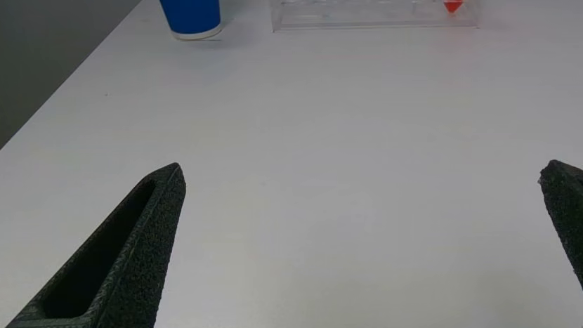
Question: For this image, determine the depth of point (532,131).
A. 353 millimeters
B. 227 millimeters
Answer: A

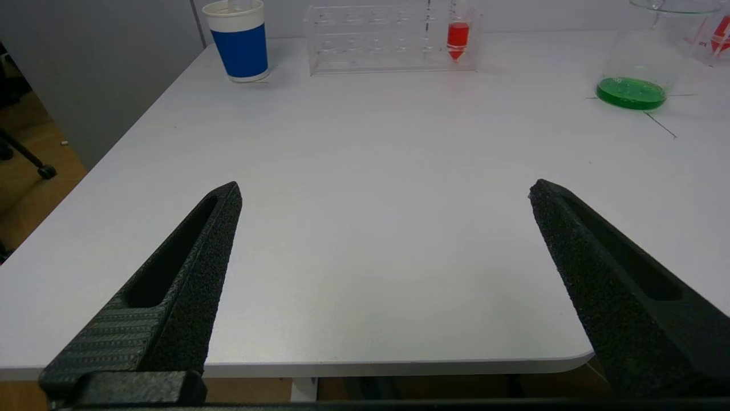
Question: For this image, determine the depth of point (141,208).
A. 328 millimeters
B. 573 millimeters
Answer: A

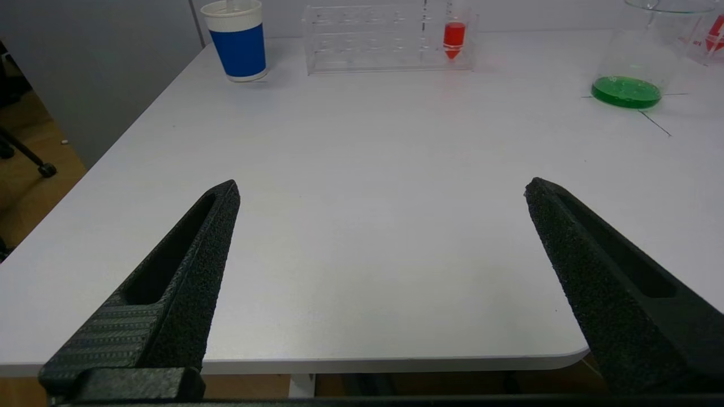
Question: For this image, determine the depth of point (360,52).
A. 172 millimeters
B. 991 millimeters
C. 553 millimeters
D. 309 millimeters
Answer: C

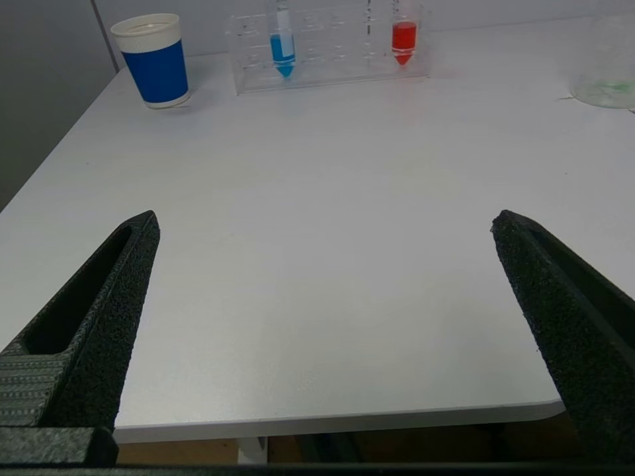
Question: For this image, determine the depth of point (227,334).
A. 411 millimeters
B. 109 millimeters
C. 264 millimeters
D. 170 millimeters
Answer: C

